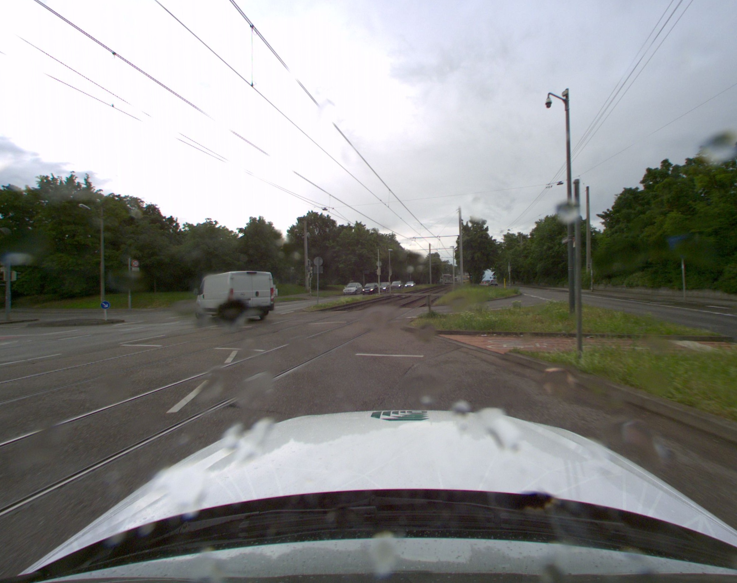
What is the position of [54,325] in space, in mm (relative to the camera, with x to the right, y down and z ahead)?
(-16033, 1676, 19095)

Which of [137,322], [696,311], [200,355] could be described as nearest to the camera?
[200,355]

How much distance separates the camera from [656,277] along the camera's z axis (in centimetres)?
2550

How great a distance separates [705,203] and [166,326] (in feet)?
97.5

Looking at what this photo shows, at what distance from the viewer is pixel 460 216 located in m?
43.6

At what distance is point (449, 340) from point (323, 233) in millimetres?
50985

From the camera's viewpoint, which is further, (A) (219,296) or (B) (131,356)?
(A) (219,296)

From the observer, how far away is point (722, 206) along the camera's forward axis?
58.8ft

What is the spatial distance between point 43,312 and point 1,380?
1338 inches

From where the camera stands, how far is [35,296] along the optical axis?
41.9 meters

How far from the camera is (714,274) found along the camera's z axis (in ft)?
63.4

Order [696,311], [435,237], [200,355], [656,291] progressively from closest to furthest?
[200,355]
[696,311]
[656,291]
[435,237]

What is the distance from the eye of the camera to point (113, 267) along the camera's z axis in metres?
40.2

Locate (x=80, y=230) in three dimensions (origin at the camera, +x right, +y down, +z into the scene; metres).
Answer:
(-30.34, -6.48, 38.77)

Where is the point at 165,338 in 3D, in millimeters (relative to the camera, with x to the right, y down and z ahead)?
(-6449, 1463, 11632)

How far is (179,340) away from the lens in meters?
11.1

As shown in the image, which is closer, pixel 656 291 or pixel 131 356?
pixel 131 356

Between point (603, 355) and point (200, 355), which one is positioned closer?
point (603, 355)

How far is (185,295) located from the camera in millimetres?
37409

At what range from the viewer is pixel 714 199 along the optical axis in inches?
713

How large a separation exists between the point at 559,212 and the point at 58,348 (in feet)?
185

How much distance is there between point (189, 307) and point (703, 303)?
122ft

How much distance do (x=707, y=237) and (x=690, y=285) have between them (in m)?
4.31
